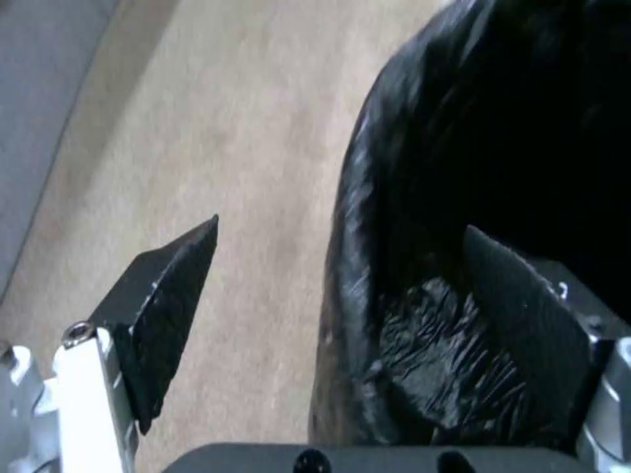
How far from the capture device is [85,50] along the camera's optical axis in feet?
1.639

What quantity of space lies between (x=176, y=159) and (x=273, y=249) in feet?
0.578

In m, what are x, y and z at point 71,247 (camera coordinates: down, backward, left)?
(0.012, -0.405, 0.311)

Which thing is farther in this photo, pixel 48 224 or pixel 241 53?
pixel 241 53

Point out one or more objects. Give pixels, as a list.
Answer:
- bin wall [368, 263]

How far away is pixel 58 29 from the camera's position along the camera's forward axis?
0.447 metres

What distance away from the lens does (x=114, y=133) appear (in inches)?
18.27

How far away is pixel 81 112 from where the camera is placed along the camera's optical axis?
0.476m

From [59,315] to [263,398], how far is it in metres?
0.259

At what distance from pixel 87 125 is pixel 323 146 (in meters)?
0.349

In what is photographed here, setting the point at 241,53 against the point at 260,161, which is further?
the point at 241,53

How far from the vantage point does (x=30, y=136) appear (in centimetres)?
40.8

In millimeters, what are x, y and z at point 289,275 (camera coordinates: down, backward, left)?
(36, -391, 31)

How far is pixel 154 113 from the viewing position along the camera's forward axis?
478 millimetres

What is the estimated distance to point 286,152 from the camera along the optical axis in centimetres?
45.3

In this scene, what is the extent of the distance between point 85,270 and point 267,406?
0.858ft

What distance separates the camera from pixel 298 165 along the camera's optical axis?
446mm

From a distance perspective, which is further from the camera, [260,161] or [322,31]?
[322,31]
